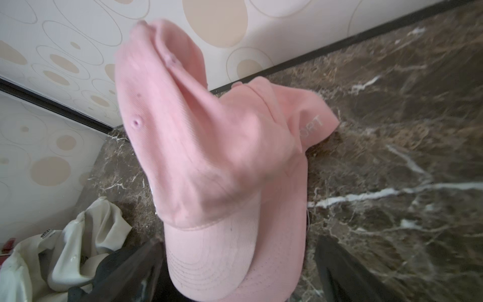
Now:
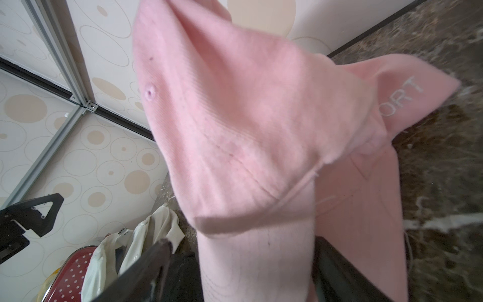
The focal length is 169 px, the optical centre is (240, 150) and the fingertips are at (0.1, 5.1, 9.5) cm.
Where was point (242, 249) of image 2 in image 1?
[211, 235]
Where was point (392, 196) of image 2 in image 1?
[303, 188]
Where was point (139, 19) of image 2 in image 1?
[127, 60]
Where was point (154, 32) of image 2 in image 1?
[146, 78]
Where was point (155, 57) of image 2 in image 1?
[143, 94]
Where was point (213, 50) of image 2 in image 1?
[201, 108]
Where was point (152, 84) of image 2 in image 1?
[138, 116]
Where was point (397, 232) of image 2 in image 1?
[303, 210]
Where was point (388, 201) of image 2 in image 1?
[300, 191]
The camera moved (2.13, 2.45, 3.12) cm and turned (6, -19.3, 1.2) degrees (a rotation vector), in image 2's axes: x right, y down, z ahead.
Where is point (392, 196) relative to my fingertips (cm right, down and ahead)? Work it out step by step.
Same point in image 1: (303, 188)
Lens distortion: small
Corrected for the turn = (303, 188) rotated by (-6, 19.3, -1.2) degrees = (386, 216)
Disparity in y = 216 - 196 = 20 px
Pixels from centre = 216 - 150 = 66 px
Depth = (focal length * move down - pixels from centre * move ahead) / disparity = (169 * 2.45 - 66 * 3.12) / 20 = (414.05 - 205.92) / 20 = 208.13 / 20 = 10.4 cm
Right of the camera = (x - centre x) * depth / focal length = (392 - 240) * 10.4 / 169 = 9.4 cm
Down from the camera = (y - centre y) * depth / focal length = (196 - 150) * 10.4 / 169 = 2.8 cm
From the fingertips = (right, down, depth) - fingertips = (9.4, 2.8, 10.4) - (0.1, 5.1, 9.5) = (9.3, -2.3, 0.9) cm
Would the fingertips close on that exact spot? no
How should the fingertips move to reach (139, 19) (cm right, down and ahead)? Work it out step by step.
Same point in image 1: (127, 60)
Lens distortion: small
Corrected for the turn = (127, 60) rotated by (-6, 19.3, -1.2) degrees = (198, 94)
Disparity in y = 94 - 19 = 75 px
Pixels from centre = 94 - 150 = -56 px
Depth = (focal length * move down - pixels from centre * move ahead) / disparity = (169 * 2.45 - (-56) * 3.12) / 75 = (414.05 - (-174.72)) / 75 = 588.77 / 75 = 7.9 cm
Right of the camera ~ -4.7 cm
Down from the camera ~ -5.7 cm
From the fingertips = (right, down, depth) - fingertips = (-4.7, -5.7, 7.9) - (0.1, 5.1, 9.5) = (-4.8, -10.8, -1.6) cm
Would the fingertips close on that exact spot? no
